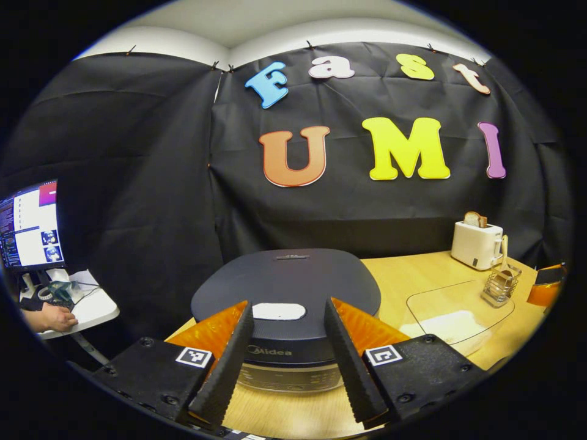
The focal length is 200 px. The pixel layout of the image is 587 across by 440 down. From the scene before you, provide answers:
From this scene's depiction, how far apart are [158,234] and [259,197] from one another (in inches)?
18.89

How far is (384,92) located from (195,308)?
95.4 centimetres

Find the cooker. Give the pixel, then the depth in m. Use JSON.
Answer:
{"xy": [286, 287], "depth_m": 0.189}

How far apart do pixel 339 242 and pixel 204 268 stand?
2.069 feet

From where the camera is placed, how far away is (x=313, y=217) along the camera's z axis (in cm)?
75.7

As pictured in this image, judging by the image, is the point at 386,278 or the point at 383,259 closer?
the point at 386,278

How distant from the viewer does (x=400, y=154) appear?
0.618 meters

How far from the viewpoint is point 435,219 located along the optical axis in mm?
618

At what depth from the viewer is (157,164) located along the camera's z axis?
2.159 feet

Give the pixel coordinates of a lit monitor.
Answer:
(28,225)

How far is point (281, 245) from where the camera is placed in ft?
2.737

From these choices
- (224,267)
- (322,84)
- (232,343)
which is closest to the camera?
(232,343)

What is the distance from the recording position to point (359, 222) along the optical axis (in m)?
0.711

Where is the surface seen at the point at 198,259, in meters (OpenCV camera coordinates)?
(-0.442, 0.208, 0.811)

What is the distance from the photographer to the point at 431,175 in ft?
1.912

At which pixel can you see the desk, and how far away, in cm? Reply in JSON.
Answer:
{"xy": [420, 275], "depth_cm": 49.2}

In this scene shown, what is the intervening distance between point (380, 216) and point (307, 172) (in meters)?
0.347

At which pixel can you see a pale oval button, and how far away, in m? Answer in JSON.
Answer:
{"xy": [279, 311], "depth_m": 0.145}

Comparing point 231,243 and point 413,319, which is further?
point 231,243

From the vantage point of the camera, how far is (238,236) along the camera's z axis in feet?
2.923

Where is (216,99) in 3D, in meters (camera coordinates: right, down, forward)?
(-0.434, -0.780, 0.843)
